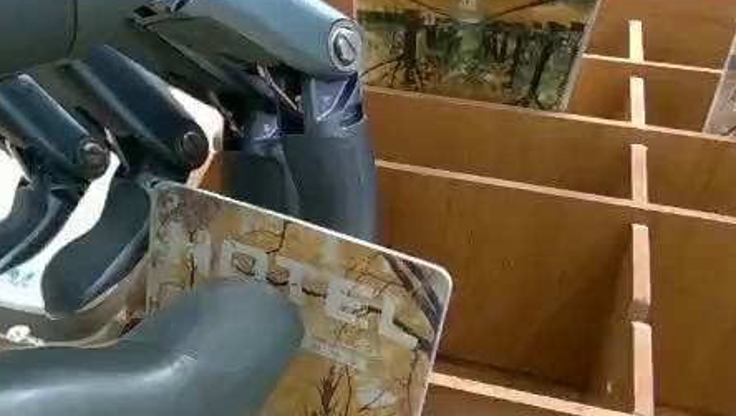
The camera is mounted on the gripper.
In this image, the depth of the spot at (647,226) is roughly 6.5 in.
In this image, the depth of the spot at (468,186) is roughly 6.8 in.
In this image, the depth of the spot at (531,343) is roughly 7.3 in.
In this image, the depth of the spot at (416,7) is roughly 7.0 in.
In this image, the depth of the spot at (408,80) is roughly 7.6 in.
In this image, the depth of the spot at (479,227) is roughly 6.9 in.
